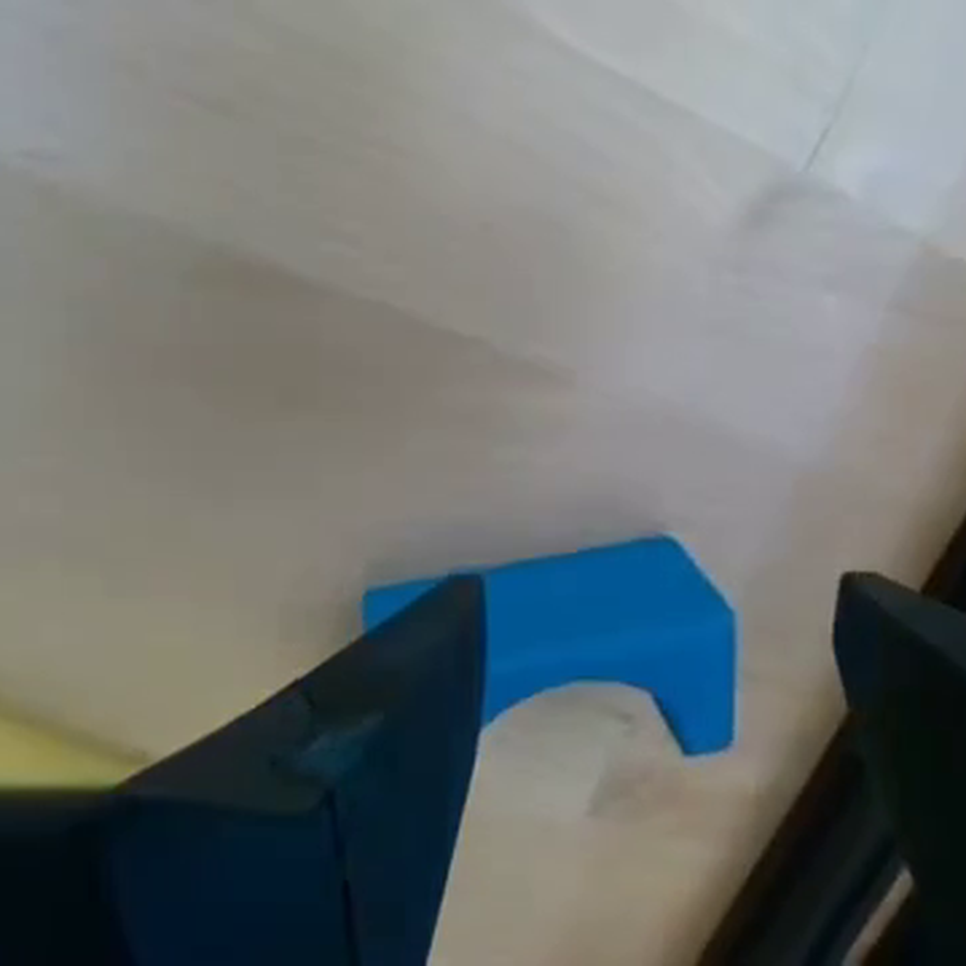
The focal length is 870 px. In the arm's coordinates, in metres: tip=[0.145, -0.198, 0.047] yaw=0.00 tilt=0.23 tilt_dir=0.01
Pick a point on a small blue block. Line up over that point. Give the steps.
Small blue block: at (610, 613)
Where the gripper would land: (560, 470)
Gap right in the image ≈ 0.005 m
Gap up in the image ≈ -0.021 m
Image right, in the arm's axes = (cos(yaw), sin(yaw)) = (cos(0.00), sin(0.00)) = (1.000, 0.000)
Image up, in the arm's axes = (-sin(yaw), cos(yaw)) = (0.000, 1.000)
Move = gap right · image right + gap up · image up = 0.005 · (1.000, 0.000) + (-0.021) · (0.000, 1.000) = (0.005, -0.021) m
Goal = tip + move = (0.145, -0.198) + (0.005, -0.021) = (0.150, -0.219) m
Length of the move = √(0.005² + (-0.021)²) = 0.022 m
Lined up to begin with (within 0.02 m)? 0.022 ≥ 0.02, so no
